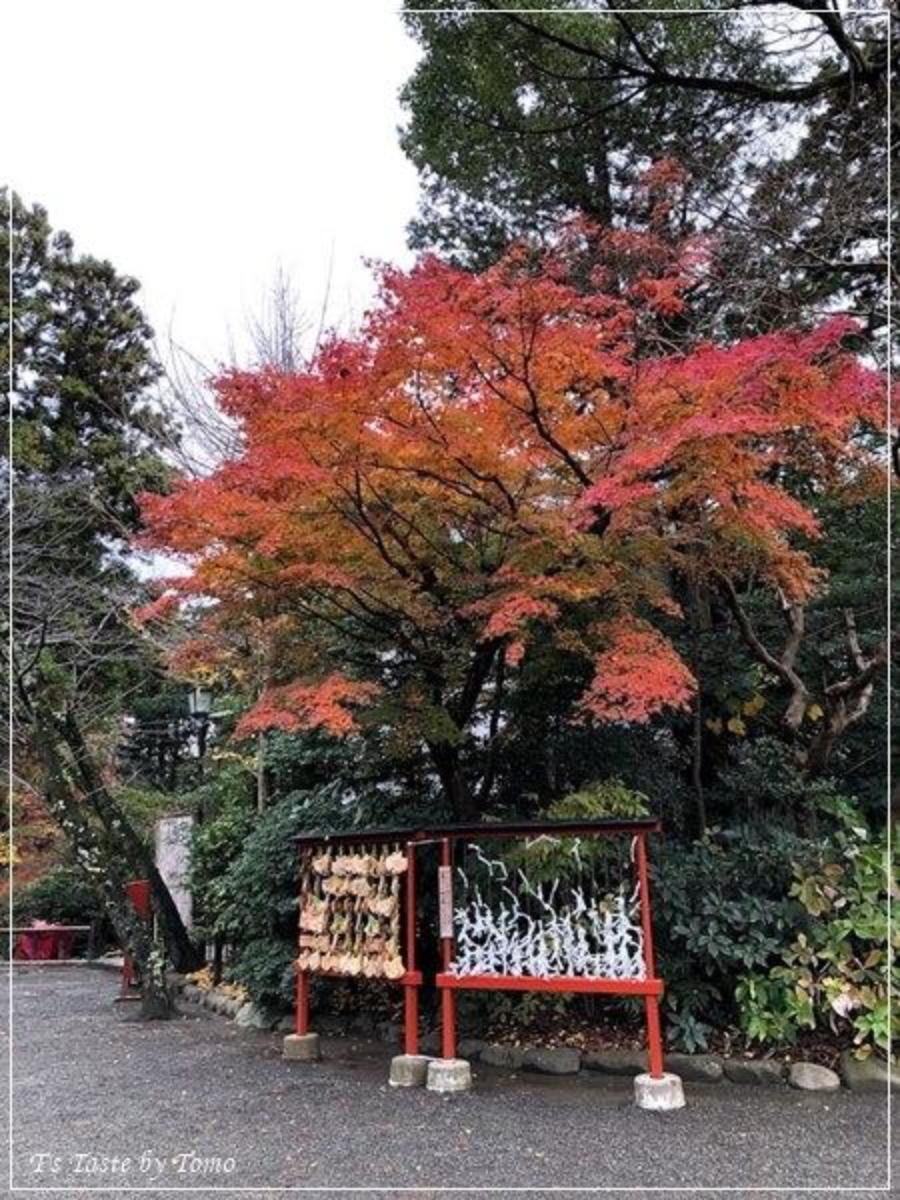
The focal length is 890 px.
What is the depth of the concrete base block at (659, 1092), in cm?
466.4
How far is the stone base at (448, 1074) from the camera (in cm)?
510.4
